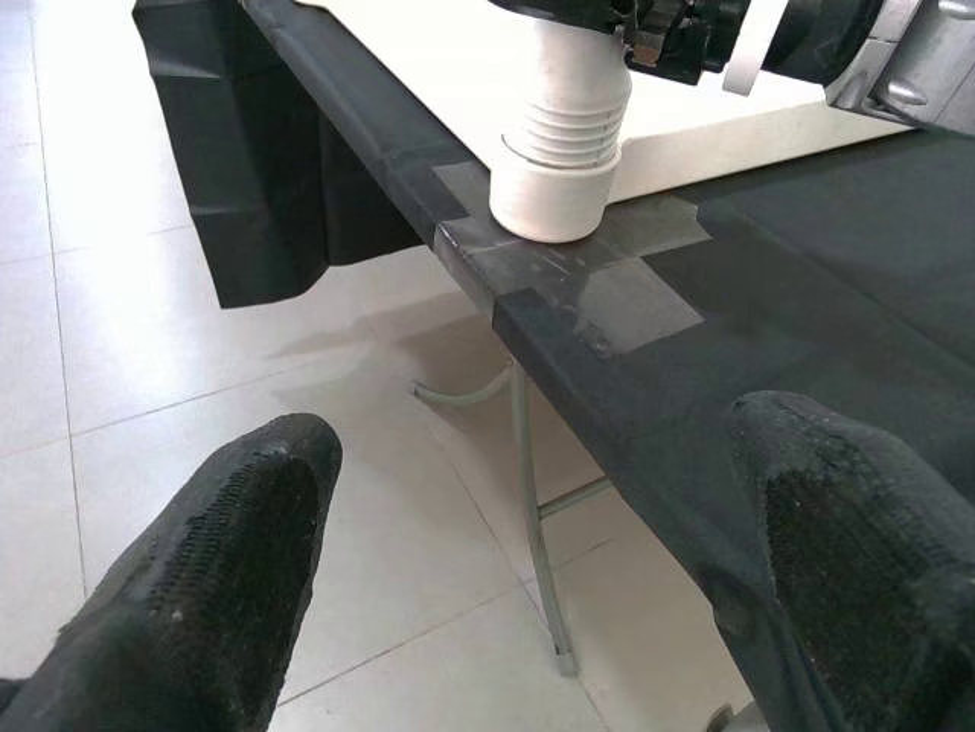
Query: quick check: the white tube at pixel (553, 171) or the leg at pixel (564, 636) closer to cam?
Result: white tube
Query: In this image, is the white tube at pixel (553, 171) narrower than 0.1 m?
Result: Yes.
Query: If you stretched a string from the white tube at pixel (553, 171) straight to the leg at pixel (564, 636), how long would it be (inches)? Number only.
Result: 28.2
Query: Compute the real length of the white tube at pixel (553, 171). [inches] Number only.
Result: 3.7
